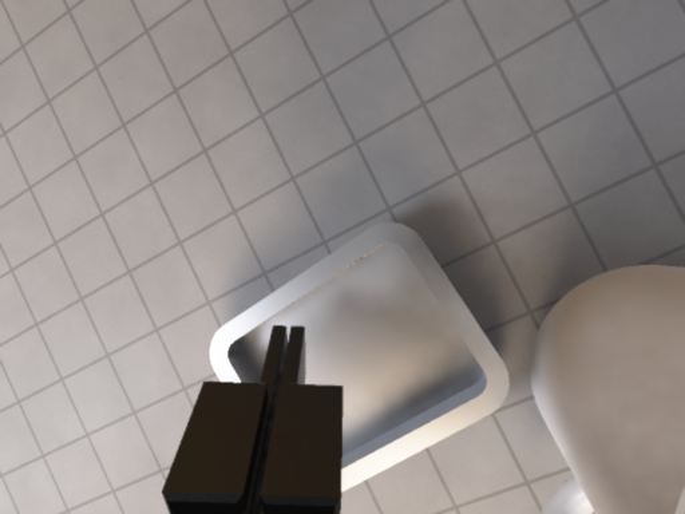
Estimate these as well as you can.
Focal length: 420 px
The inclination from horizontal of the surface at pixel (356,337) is 0 degrees.
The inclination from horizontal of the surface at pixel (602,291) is 88 degrees.
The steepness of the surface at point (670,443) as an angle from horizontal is 90 degrees.
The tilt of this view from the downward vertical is 12 degrees.
